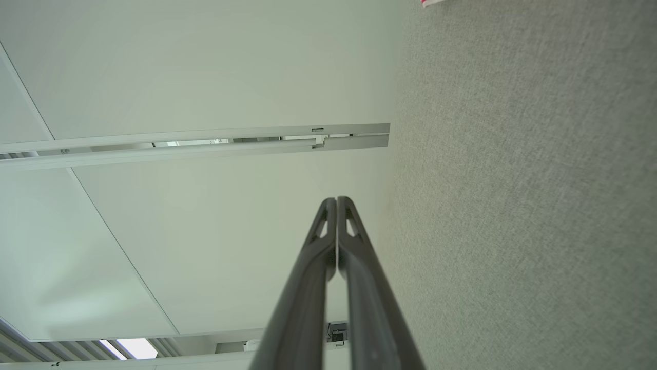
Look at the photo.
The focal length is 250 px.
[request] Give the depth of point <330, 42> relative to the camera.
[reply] 63.2 centimeters
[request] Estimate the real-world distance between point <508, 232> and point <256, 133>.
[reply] 69.1 centimeters
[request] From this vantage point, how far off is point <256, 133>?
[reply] 74.8 centimeters
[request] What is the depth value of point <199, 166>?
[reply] 79.3 centimeters
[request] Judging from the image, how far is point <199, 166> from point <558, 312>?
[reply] 85.0 centimeters
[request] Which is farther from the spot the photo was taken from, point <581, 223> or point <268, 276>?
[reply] Point <268, 276>
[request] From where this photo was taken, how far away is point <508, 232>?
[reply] 16.6 centimeters
